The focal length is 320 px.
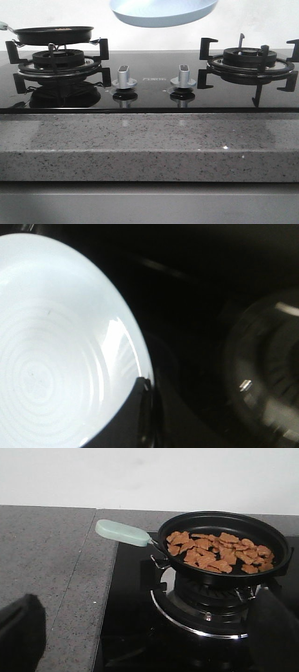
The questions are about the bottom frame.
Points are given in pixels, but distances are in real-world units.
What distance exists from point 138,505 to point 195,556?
0.300 m

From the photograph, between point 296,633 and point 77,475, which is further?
point 77,475

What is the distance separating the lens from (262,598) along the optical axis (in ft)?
0.333

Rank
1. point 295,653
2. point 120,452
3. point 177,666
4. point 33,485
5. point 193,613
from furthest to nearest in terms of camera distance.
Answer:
1. point 33,485
2. point 120,452
3. point 193,613
4. point 177,666
5. point 295,653

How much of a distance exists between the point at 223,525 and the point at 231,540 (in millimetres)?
70

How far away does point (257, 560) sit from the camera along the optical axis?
39.5 centimetres

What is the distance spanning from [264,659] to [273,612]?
15 millimetres

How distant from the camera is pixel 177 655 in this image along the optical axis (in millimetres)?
356

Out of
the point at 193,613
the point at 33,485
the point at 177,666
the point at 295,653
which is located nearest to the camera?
the point at 295,653

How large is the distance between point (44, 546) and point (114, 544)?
11.7 centimetres

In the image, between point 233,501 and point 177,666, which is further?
point 233,501

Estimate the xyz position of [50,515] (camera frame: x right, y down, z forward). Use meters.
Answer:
(-0.199, -0.090, 0.640)

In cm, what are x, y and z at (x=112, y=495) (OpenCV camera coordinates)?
(-7.6, -13.5, 65.6)

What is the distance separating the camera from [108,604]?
1.384 feet

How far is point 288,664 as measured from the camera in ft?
0.277

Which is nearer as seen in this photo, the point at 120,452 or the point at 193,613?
the point at 193,613

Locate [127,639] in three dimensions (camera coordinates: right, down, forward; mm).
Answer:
(-26, 93, 374)

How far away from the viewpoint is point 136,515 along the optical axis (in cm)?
65.1

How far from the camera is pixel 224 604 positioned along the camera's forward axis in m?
0.387

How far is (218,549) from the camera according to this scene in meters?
0.416

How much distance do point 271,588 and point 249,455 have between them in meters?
0.292

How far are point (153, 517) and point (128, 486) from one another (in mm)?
81

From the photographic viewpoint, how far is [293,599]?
440 millimetres
